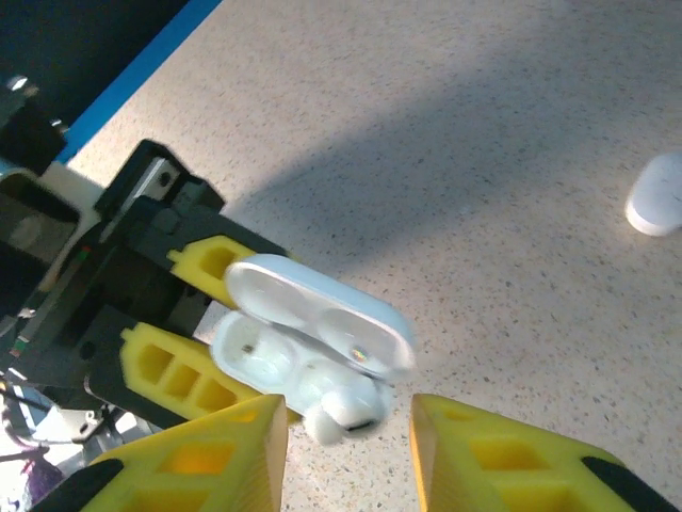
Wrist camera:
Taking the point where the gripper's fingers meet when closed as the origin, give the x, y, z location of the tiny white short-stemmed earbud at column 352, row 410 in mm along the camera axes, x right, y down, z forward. (1, 8, 26)
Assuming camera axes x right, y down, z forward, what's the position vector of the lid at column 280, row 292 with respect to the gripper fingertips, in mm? (-19, -25, 29)
